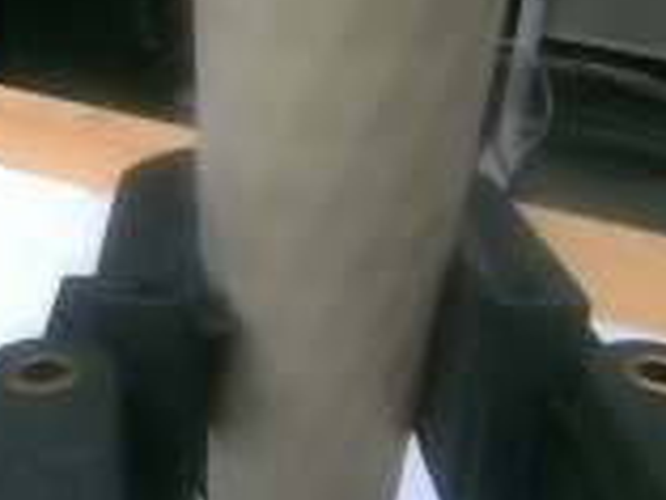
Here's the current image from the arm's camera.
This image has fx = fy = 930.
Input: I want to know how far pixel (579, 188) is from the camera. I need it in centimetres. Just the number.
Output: 171.2
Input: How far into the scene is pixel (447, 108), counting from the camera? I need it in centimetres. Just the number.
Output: 7.2
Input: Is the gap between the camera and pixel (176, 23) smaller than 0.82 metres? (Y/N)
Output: N
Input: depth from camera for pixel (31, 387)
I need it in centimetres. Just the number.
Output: 6.9
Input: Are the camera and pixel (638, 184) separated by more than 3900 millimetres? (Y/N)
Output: N
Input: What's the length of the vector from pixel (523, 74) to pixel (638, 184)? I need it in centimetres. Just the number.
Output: 30.9
